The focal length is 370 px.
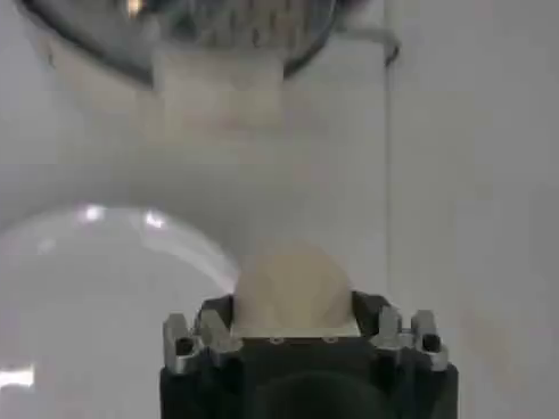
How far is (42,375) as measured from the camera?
1.105 ft

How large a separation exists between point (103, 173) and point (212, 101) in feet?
0.681

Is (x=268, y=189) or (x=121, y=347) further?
(x=268, y=189)

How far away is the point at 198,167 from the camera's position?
1.383 feet

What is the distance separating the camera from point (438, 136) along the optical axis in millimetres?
450

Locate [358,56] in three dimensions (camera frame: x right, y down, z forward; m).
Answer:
(0.111, -0.216, 0.526)

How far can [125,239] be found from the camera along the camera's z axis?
1.207 ft

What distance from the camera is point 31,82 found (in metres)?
0.365

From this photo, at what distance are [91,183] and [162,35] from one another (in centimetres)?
21.7

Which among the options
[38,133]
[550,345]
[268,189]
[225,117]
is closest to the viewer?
[225,117]

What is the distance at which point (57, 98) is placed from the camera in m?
0.372

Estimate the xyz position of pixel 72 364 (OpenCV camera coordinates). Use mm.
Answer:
(-198, 148, 348)

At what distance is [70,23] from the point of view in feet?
0.789

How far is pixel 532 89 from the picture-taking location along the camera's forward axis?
0.345 metres

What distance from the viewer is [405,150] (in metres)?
0.510

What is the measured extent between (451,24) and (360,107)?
0.144m

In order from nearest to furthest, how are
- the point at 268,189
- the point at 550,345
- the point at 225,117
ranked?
the point at 225,117 < the point at 550,345 < the point at 268,189

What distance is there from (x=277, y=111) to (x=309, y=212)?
23.0 centimetres

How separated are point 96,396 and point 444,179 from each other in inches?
17.26

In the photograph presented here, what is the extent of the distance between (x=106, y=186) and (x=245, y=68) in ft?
0.731

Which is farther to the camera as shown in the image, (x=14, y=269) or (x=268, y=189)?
(x=268, y=189)

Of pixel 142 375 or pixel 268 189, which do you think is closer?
pixel 142 375

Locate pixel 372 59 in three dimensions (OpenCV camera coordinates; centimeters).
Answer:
(13.4, -21.5, 53.5)
